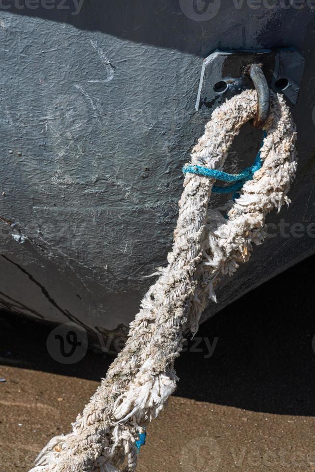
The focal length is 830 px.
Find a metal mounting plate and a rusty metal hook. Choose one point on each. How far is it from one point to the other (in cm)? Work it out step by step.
Metal mounting plate: pixel (240, 83), depth ≈ 205.2 cm
Rusty metal hook: pixel (260, 93), depth ≈ 200.8 cm
Offset in the image plane ≈ 5.7 cm
Depth offset = 205.2 - 200.8 = 4.4 cm
Straight-line distance = √(offset in the image plane² + depth offset²) = √(5.7² + 4.4²) = 7.2 cm
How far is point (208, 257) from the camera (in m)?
2.011
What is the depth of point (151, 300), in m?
2.052
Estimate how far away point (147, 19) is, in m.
1.983
